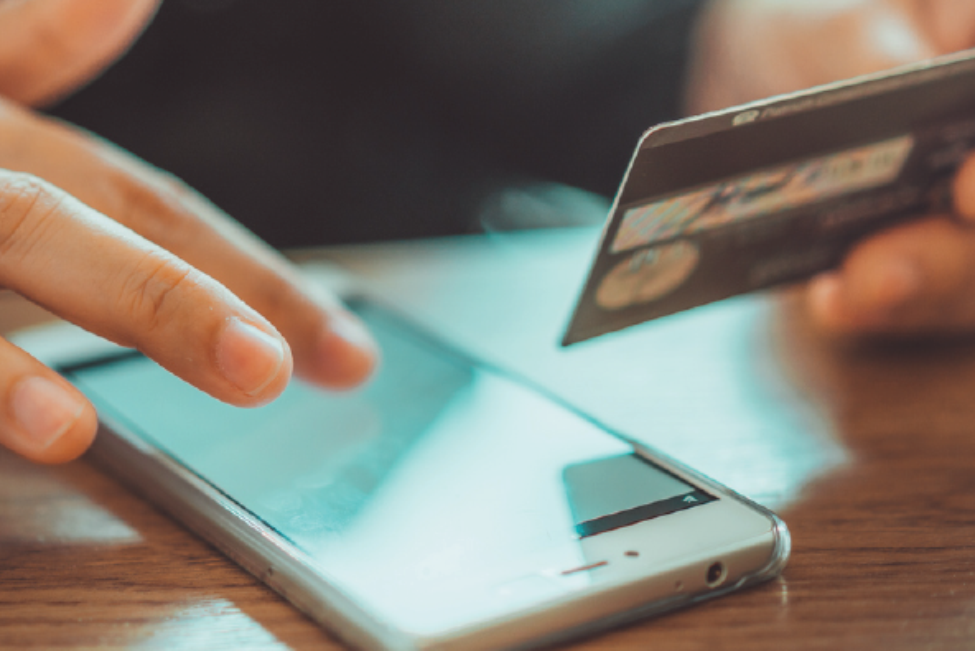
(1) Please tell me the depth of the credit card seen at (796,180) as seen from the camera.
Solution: 18.6 centimeters
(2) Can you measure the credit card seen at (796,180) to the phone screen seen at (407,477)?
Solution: 7.6 centimeters
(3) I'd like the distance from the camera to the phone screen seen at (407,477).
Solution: 17.0 centimeters
